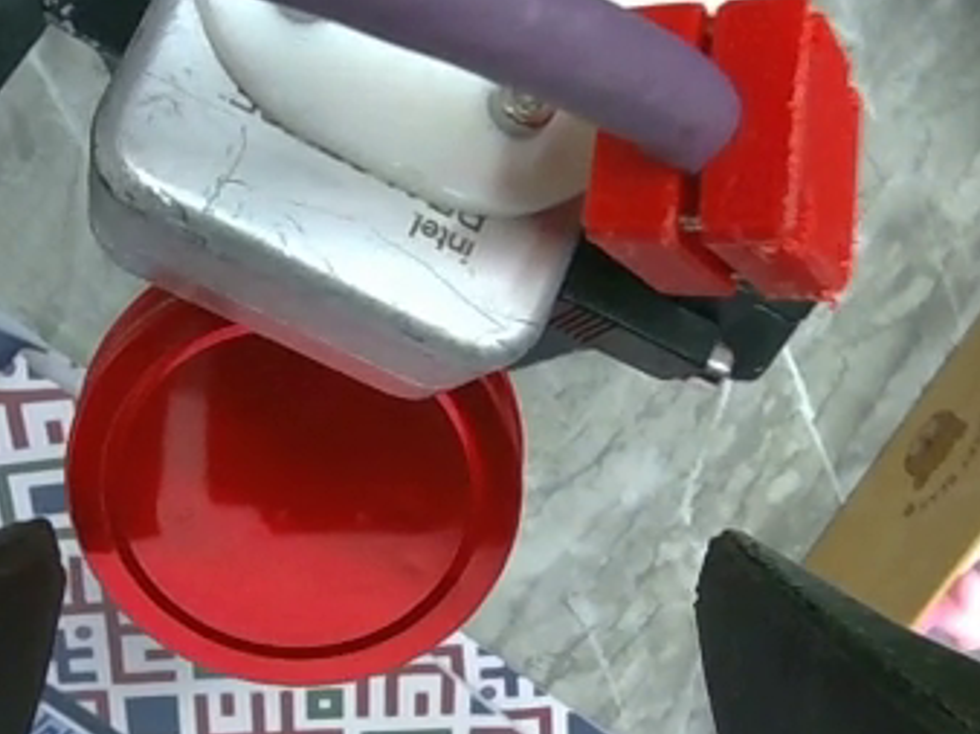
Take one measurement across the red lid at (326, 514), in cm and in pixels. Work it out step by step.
Actual span ≈ 6.1 cm
Edge pixels: (69, 453), (506, 558)
Span in the image = √((506 - 69)² + (558 - 453)²) = 449 px
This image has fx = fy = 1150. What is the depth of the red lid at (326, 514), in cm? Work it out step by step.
Depth = focal length × actual span / span in the image = 1150 × 6.1 / 449 = 15.6 cm
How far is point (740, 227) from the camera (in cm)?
7.7
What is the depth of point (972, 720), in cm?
8.4
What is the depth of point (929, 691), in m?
0.09
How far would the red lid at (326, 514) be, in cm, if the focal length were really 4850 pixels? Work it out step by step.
Depth = focal length × actual span / span in the image = 4850 × 6.1 / 449 = 65.9 cm
